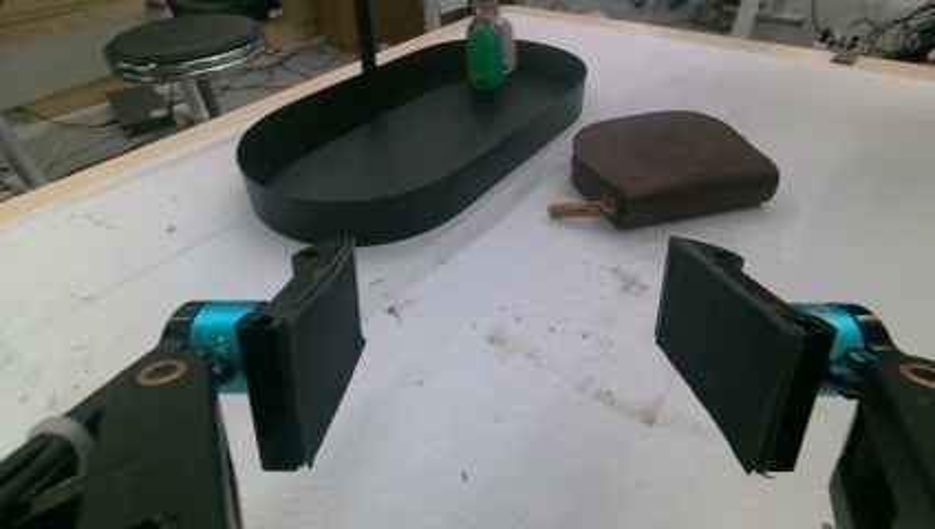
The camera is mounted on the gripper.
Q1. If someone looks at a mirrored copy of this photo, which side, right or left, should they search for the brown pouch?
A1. left

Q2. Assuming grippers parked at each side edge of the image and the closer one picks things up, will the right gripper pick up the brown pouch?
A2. yes

